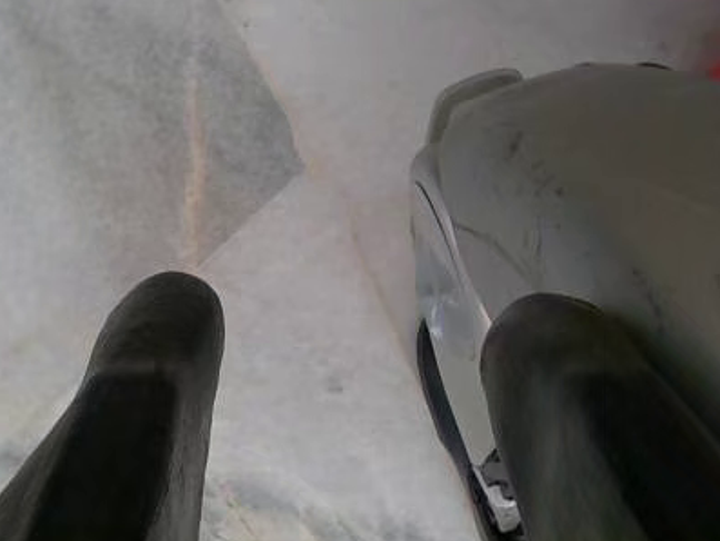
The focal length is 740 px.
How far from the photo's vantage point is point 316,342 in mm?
518

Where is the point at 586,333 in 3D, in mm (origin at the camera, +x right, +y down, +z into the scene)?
(27, 8, 88)

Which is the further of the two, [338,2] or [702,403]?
[338,2]

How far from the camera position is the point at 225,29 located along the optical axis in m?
0.51

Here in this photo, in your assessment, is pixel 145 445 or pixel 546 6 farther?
pixel 546 6

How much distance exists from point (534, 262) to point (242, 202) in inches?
15.98

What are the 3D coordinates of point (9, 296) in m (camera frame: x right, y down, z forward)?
(-0.262, 0.020, 0.533)

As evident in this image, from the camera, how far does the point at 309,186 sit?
20.19 inches

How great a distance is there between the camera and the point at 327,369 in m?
0.52

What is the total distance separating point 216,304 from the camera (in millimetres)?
105

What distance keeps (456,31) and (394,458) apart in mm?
295

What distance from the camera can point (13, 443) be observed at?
0.54 m

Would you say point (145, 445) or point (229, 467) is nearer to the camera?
point (145, 445)

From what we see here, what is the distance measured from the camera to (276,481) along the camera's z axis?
52.4 cm

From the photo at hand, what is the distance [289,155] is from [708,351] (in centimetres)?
44.8

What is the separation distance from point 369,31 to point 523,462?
0.46 m

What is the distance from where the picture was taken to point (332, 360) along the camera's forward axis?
0.52 m

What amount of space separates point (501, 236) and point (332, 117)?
379 millimetres

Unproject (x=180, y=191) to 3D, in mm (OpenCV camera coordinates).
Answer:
(-127, -55, 519)

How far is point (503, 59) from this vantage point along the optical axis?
19.73 inches

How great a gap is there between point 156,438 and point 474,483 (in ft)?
1.56
